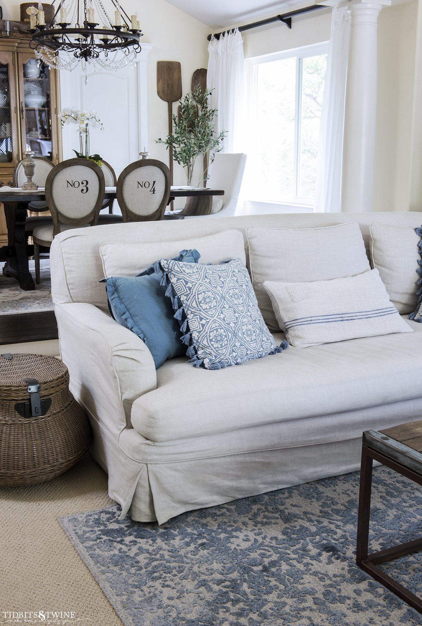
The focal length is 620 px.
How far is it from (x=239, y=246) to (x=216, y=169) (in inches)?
128

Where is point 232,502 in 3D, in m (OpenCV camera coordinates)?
(0.07, 0.64, 2.10)

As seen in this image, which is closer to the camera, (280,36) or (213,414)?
(213,414)

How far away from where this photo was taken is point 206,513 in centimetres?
204

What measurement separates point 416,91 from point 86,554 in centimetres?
402

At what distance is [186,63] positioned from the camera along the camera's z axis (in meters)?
7.06

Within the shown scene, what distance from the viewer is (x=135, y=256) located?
2.41 metres

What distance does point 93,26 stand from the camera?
402cm

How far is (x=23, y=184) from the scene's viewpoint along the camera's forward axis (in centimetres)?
477

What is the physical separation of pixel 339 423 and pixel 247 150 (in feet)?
16.8

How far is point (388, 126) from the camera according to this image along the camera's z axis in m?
4.80

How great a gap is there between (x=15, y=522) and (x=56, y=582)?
1.21ft

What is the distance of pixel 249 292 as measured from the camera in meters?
2.41

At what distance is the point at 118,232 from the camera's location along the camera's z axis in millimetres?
2555

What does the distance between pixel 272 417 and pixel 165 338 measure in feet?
1.56

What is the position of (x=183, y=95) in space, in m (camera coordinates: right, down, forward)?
(-0.32, -2.49, 7.12)

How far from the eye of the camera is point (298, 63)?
238 inches

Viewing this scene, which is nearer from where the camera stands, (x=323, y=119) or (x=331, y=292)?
(x=331, y=292)

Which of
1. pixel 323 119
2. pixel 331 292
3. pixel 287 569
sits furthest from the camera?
pixel 323 119

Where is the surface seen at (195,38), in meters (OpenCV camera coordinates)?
(-0.18, -3.12, 7.05)

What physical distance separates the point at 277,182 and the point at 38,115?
102 inches

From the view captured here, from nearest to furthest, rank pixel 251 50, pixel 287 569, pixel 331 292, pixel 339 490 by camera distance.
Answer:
1. pixel 287 569
2. pixel 339 490
3. pixel 331 292
4. pixel 251 50

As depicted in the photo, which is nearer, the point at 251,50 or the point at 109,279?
the point at 109,279
